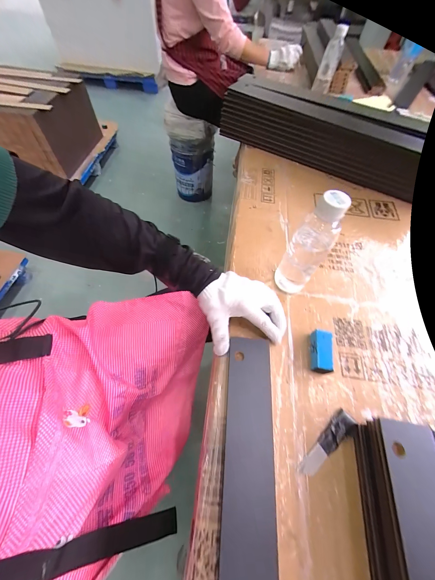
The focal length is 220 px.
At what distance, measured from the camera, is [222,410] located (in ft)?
1.010

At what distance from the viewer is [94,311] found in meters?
0.400

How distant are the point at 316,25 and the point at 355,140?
0.916 meters

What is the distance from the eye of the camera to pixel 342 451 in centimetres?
28.9

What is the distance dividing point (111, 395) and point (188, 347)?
0.502 feet

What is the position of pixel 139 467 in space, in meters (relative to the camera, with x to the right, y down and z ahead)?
(-0.143, 0.326, 0.407)

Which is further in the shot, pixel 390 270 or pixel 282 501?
pixel 390 270

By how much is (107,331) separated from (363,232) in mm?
557

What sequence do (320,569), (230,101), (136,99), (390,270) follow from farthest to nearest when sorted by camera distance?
(136,99)
(230,101)
(390,270)
(320,569)

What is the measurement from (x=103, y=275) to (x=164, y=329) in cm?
100.9

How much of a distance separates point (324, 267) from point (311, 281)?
4.9cm

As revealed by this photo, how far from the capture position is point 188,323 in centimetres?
43.4

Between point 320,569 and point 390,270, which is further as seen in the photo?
point 390,270

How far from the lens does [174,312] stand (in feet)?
1.416

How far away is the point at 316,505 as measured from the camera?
0.265 m

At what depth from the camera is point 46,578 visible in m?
0.245

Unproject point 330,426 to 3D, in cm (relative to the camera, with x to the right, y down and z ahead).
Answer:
(15.4, 18.6, 30.1)

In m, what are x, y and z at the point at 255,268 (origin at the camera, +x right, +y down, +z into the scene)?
(0.074, -0.042, 0.429)

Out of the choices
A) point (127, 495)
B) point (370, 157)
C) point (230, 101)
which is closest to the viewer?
point (127, 495)

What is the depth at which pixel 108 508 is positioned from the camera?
349mm

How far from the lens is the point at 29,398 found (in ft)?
0.889

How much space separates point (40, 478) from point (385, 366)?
0.480 metres

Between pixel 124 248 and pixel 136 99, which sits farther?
pixel 136 99
